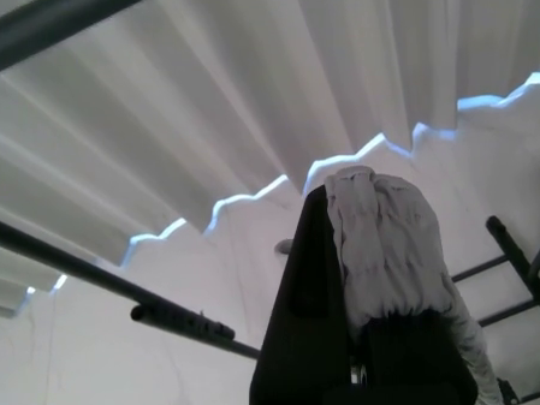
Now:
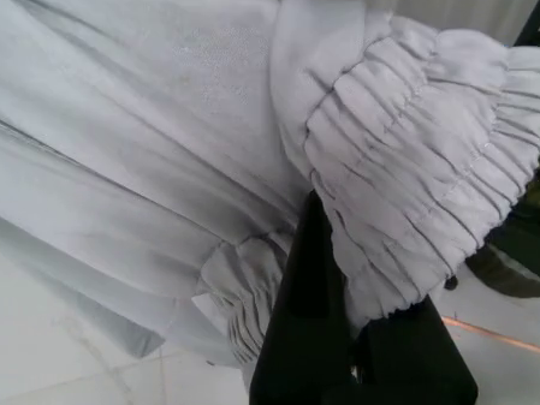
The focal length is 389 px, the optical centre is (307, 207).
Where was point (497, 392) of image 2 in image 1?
out of view
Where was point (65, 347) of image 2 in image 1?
out of view
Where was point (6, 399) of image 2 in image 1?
out of view
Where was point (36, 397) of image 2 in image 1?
out of view
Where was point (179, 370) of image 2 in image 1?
out of view
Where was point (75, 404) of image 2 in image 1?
out of view
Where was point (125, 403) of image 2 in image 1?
out of view
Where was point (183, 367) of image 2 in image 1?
out of view
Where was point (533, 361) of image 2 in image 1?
out of view
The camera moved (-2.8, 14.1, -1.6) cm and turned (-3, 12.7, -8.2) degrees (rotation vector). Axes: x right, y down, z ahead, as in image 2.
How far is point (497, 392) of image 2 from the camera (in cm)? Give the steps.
Same point in image 1: out of view, so can't triangulate
Depth by eye ≈ 103.5 cm
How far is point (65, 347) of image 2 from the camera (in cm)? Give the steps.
Same point in image 1: out of view, so can't triangulate
Depth by eye ≈ 110.4 cm
